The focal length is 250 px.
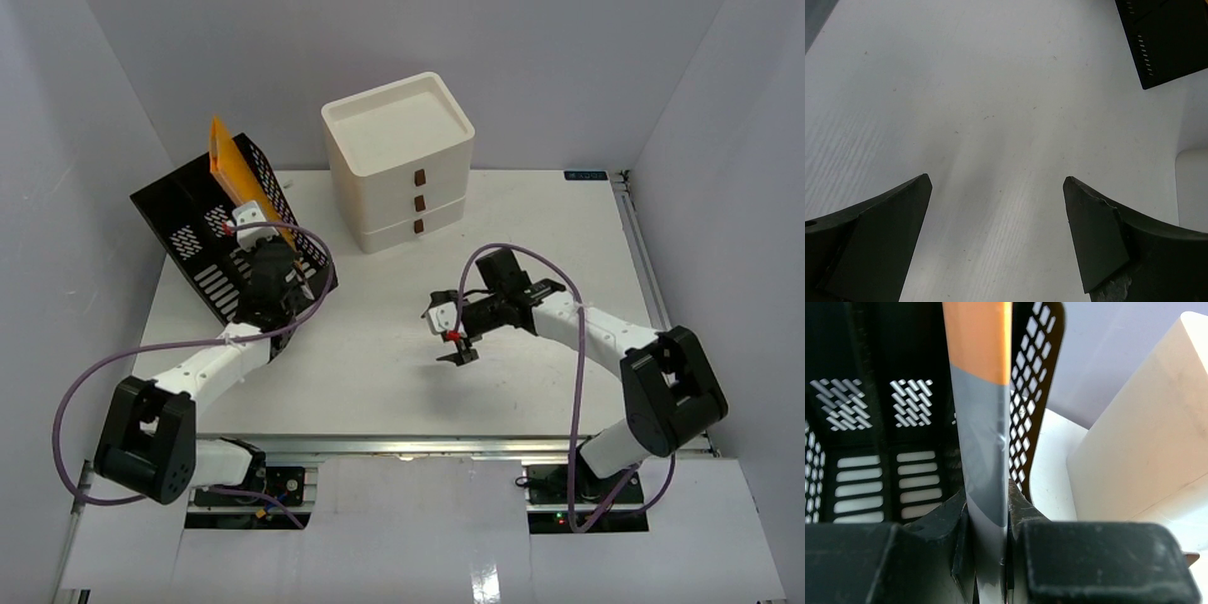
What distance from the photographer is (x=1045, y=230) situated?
26.1cm

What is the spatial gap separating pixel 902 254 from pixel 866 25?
7.94 inches

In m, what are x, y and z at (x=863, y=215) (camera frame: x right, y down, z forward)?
(-0.049, 0.021, 0.084)

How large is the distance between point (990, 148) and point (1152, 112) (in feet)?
0.783

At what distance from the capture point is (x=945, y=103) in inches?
9.18

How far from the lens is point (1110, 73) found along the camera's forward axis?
0.310 meters

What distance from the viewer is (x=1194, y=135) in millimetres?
361

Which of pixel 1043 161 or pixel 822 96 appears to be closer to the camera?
pixel 822 96

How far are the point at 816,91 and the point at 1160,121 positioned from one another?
0.393 meters

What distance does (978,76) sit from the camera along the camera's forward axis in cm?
24.7

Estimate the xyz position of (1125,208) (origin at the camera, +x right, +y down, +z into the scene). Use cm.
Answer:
(4.6, 2.1, 9.6)

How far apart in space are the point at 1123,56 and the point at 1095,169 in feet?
0.517

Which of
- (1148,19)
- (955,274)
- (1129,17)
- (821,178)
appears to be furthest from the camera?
(1129,17)

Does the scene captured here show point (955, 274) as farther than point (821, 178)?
Yes

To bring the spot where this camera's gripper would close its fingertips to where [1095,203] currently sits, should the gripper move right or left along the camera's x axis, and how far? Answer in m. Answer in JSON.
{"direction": "right", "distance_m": 0.042}

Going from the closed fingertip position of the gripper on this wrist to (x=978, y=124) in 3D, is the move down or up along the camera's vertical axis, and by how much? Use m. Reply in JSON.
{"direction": "up", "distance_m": 0.047}

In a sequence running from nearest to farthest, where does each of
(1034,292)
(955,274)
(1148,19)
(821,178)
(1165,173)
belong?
1. (821,178)
2. (955,274)
3. (1034,292)
4. (1148,19)
5. (1165,173)

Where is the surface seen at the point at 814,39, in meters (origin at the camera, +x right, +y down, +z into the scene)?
(-0.156, -0.094, 0.199)

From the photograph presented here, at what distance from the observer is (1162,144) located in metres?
0.336

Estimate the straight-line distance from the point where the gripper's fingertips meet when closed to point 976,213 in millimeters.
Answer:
98

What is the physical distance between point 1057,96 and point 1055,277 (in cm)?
19.9

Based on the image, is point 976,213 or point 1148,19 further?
point 1148,19

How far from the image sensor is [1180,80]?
35.8 cm

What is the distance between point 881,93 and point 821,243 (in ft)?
0.588

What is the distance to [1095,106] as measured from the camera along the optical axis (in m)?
0.298

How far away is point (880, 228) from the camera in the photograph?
92mm

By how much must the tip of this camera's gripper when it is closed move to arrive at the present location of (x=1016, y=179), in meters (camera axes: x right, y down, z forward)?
(0.016, 0.008, 0.104)
